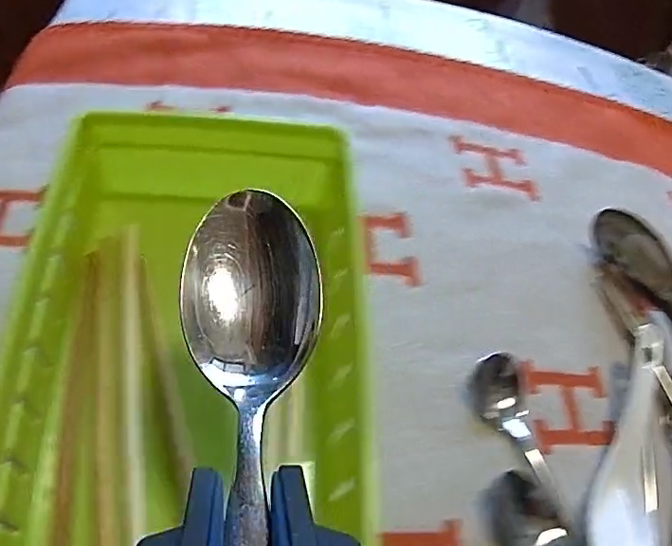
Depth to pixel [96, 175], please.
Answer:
0.248 m
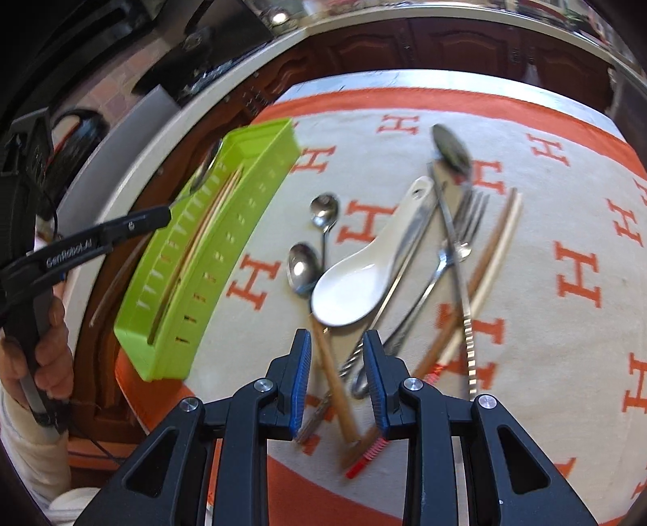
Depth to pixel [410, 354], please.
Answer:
0.142 m
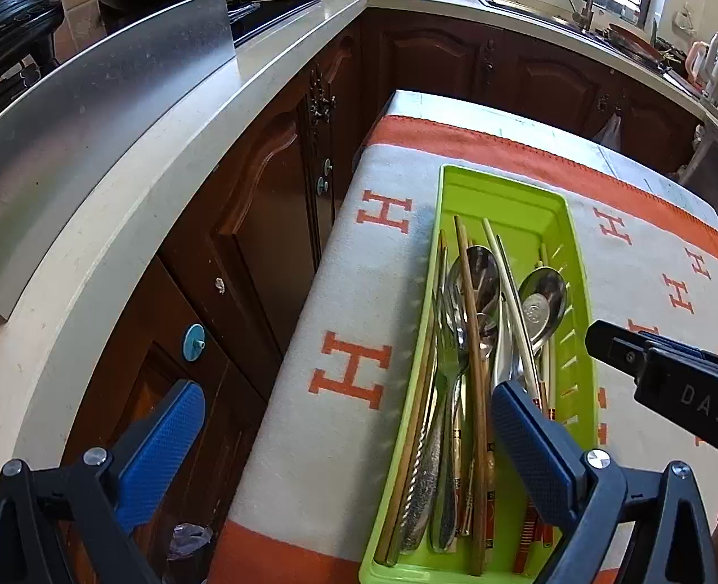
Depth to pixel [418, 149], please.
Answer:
0.360 m
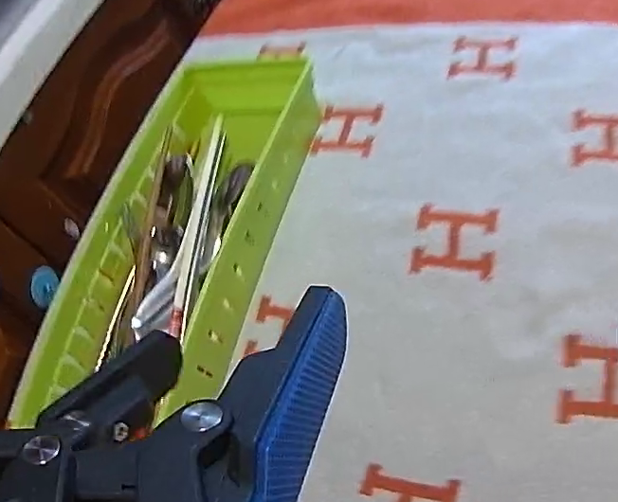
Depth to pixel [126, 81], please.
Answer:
0.629 m
